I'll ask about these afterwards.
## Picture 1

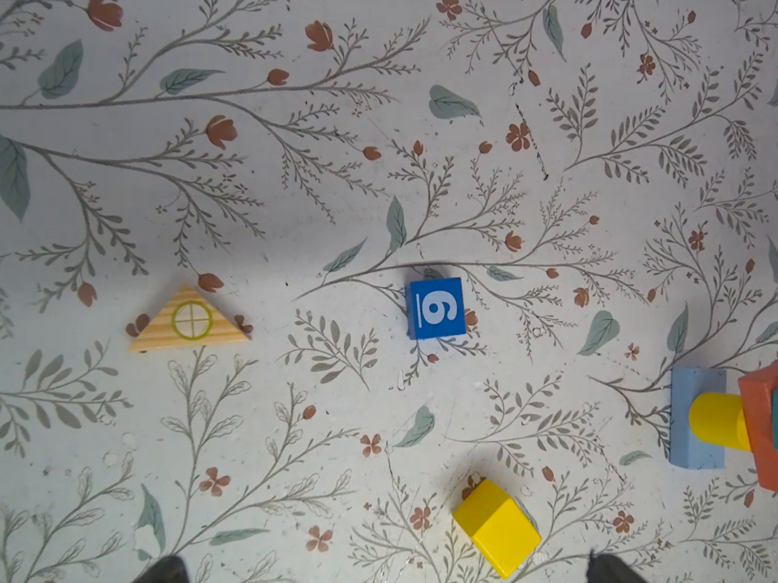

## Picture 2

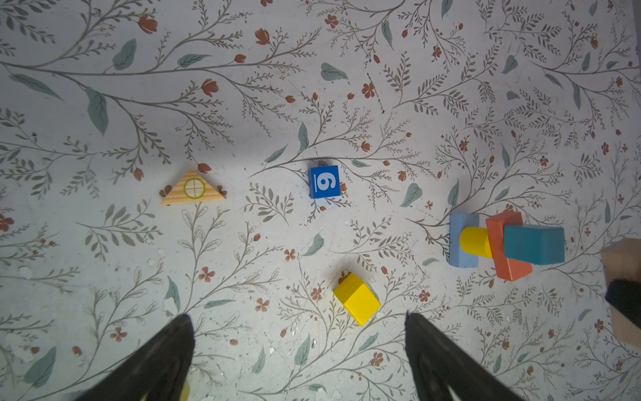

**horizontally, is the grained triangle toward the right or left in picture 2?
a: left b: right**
a: left

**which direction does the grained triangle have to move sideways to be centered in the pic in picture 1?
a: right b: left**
a: right

